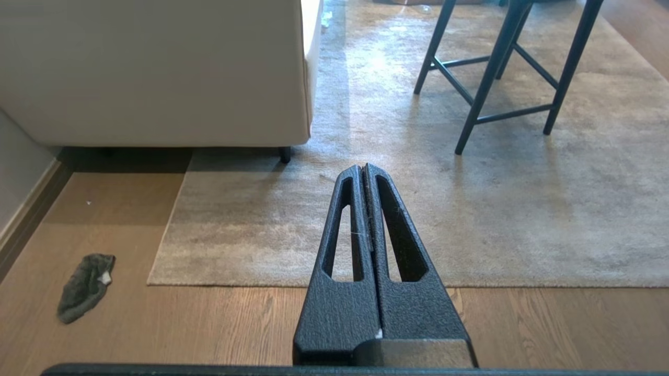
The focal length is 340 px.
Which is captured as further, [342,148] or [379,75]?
[379,75]

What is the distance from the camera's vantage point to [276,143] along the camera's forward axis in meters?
1.017

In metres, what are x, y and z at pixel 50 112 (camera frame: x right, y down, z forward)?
(-0.786, -0.220, 0.922)

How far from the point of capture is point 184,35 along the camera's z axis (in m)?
0.746

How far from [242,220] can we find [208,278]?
0.649ft

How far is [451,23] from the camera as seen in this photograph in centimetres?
178.5

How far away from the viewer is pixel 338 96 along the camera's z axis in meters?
1.392

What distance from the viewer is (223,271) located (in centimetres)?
92.7

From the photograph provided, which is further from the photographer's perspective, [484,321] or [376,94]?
[376,94]

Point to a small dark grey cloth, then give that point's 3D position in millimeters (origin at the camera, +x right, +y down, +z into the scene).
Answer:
(83, 285), at (-675, 253, 897)

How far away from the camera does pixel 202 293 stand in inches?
35.40

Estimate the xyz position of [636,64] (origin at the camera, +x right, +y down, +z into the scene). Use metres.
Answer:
(1.398, -0.590, 1.546)

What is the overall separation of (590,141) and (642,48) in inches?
33.30

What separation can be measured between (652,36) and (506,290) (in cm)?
175.2

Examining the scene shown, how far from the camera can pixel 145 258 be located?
96.0cm

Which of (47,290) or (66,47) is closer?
(66,47)

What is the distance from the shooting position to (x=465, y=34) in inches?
67.78

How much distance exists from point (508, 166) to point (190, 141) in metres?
1.050
